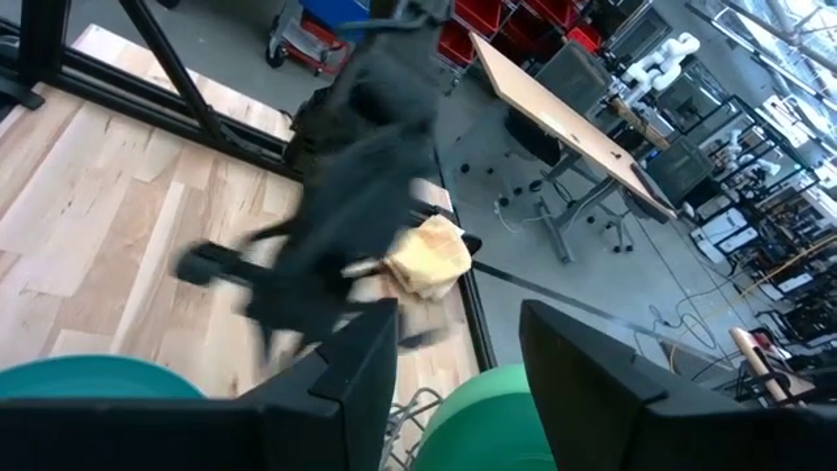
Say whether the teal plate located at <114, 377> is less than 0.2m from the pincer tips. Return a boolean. False
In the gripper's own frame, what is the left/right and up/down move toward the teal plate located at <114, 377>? 0.306m to the left, 0.210m down
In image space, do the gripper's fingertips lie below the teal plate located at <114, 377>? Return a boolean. False
